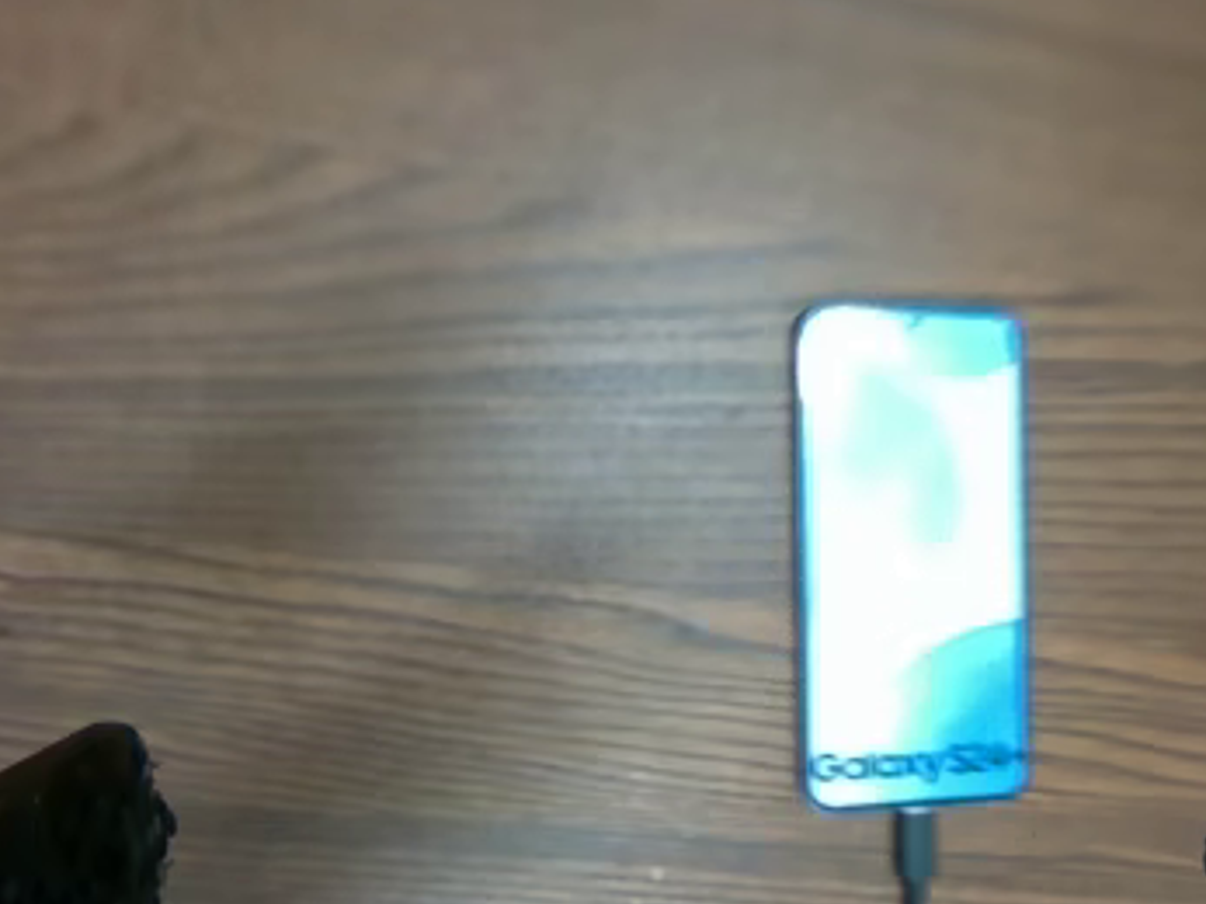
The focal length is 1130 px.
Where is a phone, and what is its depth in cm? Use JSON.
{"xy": [905, 370], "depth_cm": 36.3}
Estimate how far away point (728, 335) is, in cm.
36.0
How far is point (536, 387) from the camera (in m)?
0.346
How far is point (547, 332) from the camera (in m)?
0.348
